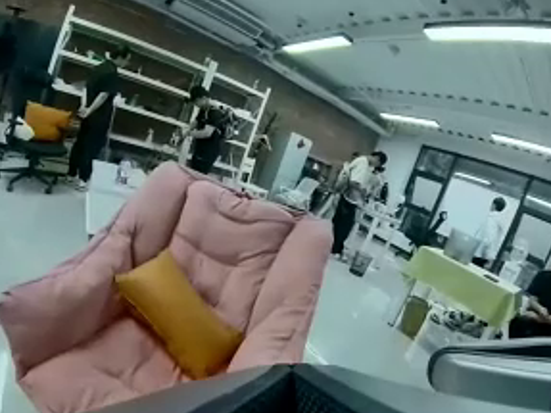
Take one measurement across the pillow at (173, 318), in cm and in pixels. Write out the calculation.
Actual span ≈ 16.0 cm
Edge pixels: (154, 336), (200, 295)
Span in pixels = √((200 − 154)² + (336 − 295)²) = 62 px
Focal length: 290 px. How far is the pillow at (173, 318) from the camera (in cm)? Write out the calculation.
Depth = focal length × actual span ÷ span in pixels = 290 × 16.0 ÷ 62 = 74.8 cm
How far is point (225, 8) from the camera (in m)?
3.44
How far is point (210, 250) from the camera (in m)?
0.91
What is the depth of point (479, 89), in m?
3.41
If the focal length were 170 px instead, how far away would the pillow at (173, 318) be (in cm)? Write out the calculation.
Depth = focal length × actual span ÷ span in pixels = 170 × 16.0 ÷ 62 = 43.9 cm
